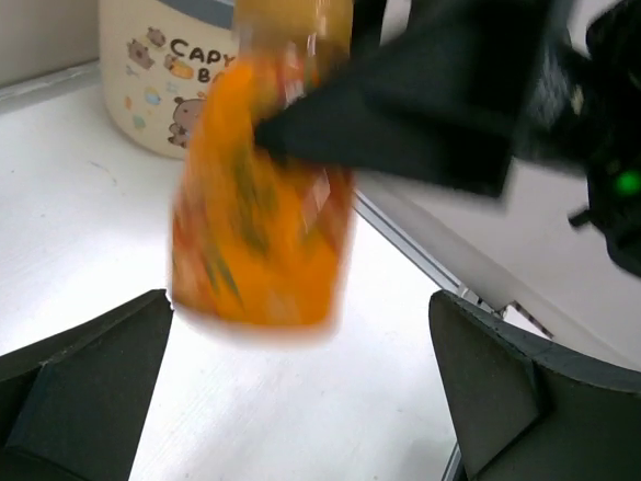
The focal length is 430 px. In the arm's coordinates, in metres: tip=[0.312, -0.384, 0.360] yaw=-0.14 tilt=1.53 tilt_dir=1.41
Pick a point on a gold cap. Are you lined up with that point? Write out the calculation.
Gold cap: pixel (294, 9)
Spot straight below the gripper: (298, 298)
Gap right in the picture: about -0.027 m
Gap up in the picture: about 0.065 m
Picture right, in the arm's axes = (cos(yaw), sin(yaw)) = (cos(-0.14), sin(-0.14)) = (0.990, -0.140)
Picture up, in the arm's axes = (-sin(yaw), cos(yaw)) = (0.140, 0.990)
Move = gap right * picture right + gap up * picture up = -0.027 * (0.990, -0.140) + 0.065 * (0.140, 0.990) = (-0.018, 0.068) m
Goal = tip + move = (0.312, -0.384) + (-0.018, 0.068) = (0.294, -0.316) m
Length of the move = sqrt((-0.018)^2 + 0.068^2) = 0.070 m
Lined up (within 0.02 m)? 0.070 >= 0.02, so no
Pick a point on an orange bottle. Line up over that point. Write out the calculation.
Orange bottle: pixel (262, 226)
Spot straight below the gripper: (298, 298)
Gap right in the picture: about -0.021 m
Gap up in the picture: about 0.007 m
Picture right, in the arm's axes = (cos(yaw), sin(yaw)) = (cos(-0.14), sin(-0.14)) = (0.990, -0.140)
Picture up, in the arm's axes = (-sin(yaw), cos(yaw)) = (0.140, 0.990)
Move = gap right * picture right + gap up * picture up = -0.021 * (0.990, -0.140) + 0.007 * (0.140, 0.990) = (-0.020, 0.010) m
Goal = tip + move = (0.312, -0.384) + (-0.020, 0.010) = (0.292, -0.374) m
Length of the move = sqrt((-0.020)^2 + 0.010^2) = 0.022 m
Lined up before moving (within 0.02 m)? 0.022 >= 0.02, so no
